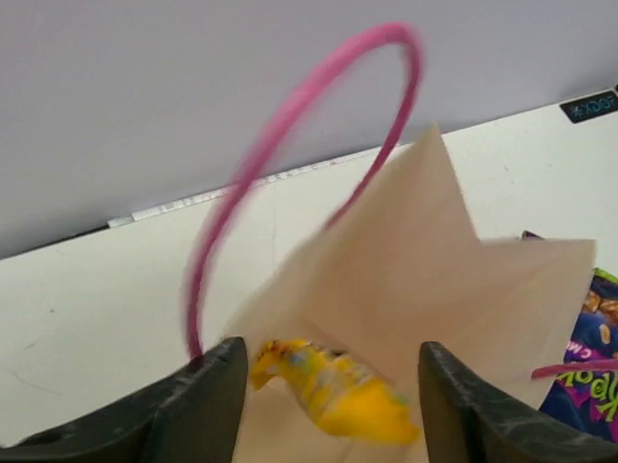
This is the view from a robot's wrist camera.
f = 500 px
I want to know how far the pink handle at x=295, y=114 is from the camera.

About 44.7 cm

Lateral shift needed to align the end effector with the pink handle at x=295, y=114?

4.5 cm to the left

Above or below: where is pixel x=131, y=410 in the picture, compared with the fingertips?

Below

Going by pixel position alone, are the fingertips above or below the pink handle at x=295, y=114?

Below

